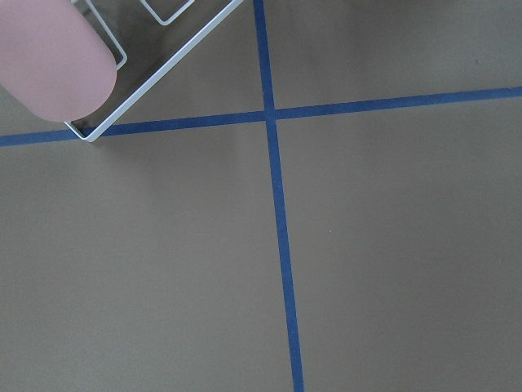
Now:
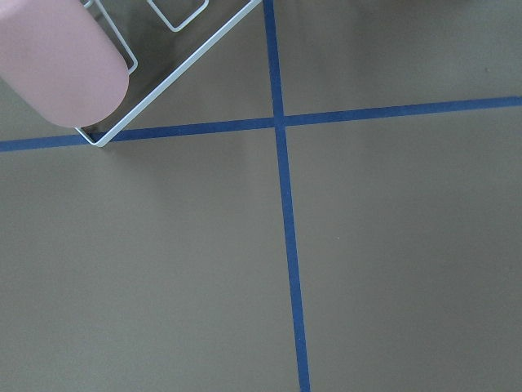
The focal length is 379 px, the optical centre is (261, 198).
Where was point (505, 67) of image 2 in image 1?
[496, 59]
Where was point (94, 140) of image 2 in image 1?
[84, 135]
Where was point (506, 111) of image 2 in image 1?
[498, 103]
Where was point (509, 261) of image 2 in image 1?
[501, 253]
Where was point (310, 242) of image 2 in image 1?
[302, 236]
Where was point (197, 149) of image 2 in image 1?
[188, 144]
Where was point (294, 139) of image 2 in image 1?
[286, 132]
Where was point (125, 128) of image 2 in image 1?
[115, 123]
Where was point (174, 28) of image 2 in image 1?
[164, 21]
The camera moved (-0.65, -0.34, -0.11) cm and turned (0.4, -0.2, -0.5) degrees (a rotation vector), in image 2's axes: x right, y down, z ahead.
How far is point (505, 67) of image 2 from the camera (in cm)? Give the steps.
In image 1: (496, 59)
Lens distortion: small
Corrected for the turn = (496, 59) rotated by (-0.4, 0.2, 0.5) degrees = (498, 64)
Disparity in x = 498 − 505 = -7 px, too small to triangulate
Depth by eye ≈ 36.6 cm
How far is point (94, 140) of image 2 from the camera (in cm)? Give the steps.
In image 1: (84, 135)
Lens distortion: small
Corrected for the turn = (84, 135) rotated by (-0.4, 0.2, 0.5) degrees = (86, 136)
Disparity in x = 86 − 94 = -8 px, too small to triangulate
Depth by eye ≈ 35.3 cm
